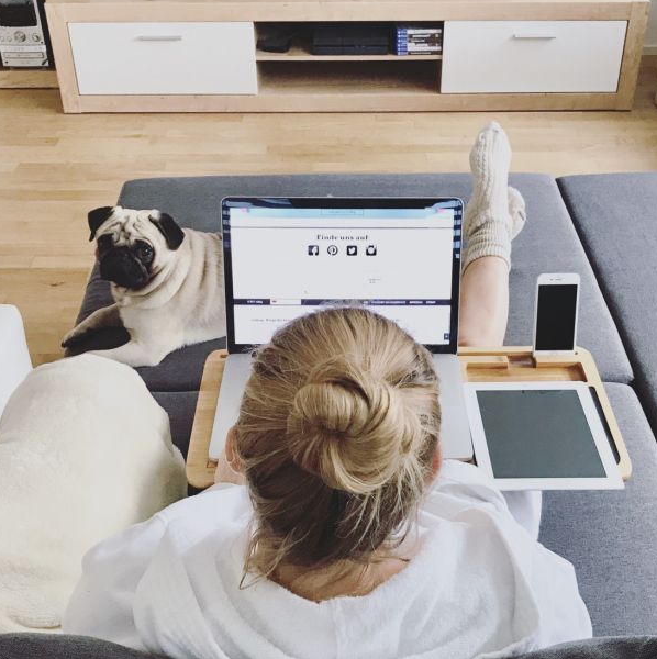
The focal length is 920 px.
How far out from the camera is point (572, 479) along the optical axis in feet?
4.00

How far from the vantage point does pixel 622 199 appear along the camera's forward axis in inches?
87.4

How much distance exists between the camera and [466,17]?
3.43m

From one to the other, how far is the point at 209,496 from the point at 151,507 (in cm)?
24

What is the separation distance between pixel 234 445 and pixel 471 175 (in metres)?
1.52

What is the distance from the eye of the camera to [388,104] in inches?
142

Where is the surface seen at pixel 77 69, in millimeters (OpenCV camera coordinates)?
(-964, -998, 3547)

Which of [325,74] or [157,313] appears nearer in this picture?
[157,313]

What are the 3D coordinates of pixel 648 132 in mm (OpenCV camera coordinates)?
(1201, -739, 3428)

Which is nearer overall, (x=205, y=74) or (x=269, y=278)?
(x=269, y=278)

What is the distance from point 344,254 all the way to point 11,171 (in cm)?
221

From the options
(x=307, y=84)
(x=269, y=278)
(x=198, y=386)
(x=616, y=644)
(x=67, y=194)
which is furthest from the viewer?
(x=307, y=84)

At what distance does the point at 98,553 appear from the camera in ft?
3.20

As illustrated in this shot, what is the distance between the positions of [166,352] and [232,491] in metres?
0.80

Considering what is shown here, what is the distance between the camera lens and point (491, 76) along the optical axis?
11.6 ft

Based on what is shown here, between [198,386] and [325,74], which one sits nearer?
[198,386]

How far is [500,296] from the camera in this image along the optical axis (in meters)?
1.77

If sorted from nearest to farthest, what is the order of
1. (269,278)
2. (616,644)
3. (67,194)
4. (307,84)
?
(616,644), (269,278), (67,194), (307,84)

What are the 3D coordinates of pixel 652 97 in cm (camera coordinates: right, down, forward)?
(131, -94, 369)

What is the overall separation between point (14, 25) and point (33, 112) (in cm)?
36

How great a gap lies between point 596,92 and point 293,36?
121 cm

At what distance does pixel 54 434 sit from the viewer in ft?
3.83

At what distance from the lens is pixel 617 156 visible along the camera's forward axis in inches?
129
